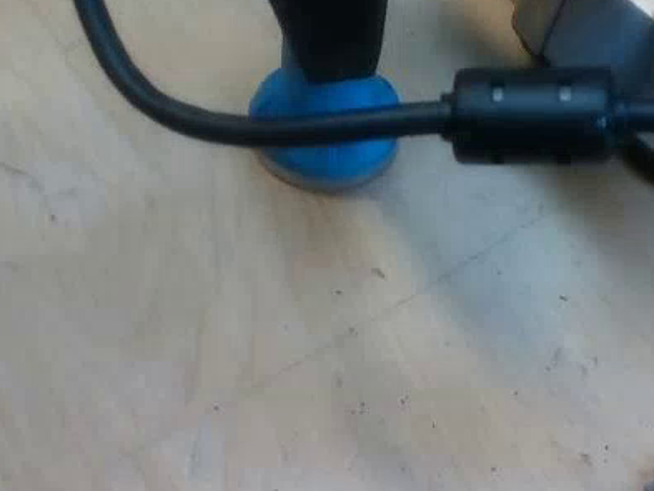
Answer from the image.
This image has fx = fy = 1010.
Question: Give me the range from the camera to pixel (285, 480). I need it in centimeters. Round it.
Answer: 27 cm

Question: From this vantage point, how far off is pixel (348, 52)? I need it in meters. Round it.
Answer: 0.28 m

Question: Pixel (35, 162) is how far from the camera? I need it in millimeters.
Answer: 334 mm

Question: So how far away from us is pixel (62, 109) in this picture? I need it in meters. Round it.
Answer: 0.35 m

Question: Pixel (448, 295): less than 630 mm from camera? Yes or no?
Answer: yes

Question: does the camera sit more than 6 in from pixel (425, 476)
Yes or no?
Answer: yes

